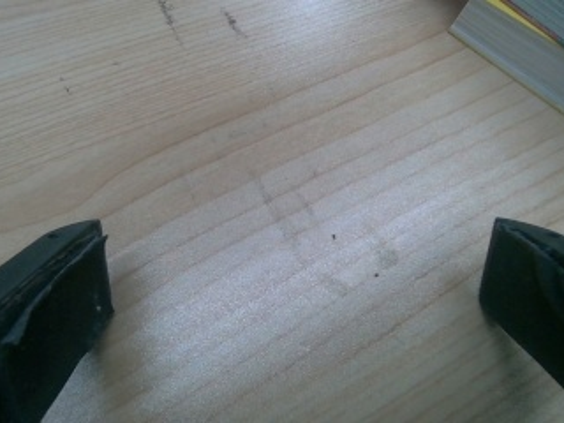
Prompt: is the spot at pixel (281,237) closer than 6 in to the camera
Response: yes

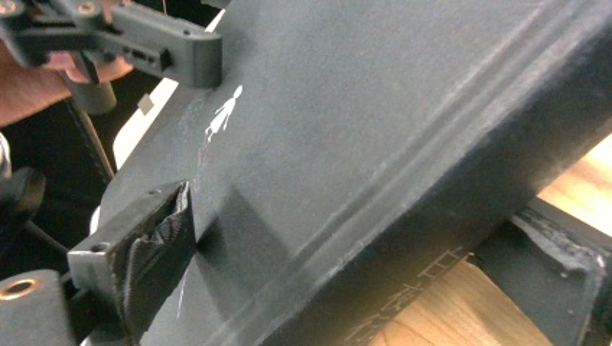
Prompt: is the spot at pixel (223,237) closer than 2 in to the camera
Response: no

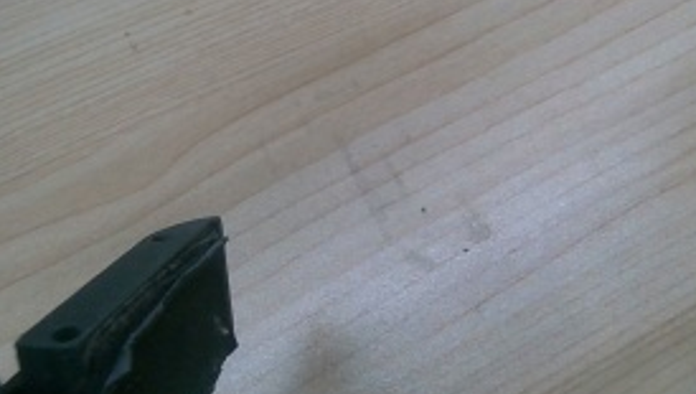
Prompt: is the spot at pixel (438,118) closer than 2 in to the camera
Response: no

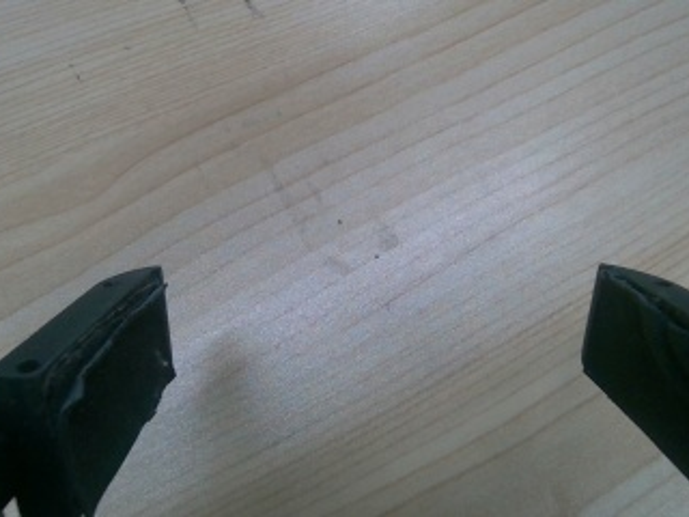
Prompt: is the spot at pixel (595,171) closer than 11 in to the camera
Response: yes

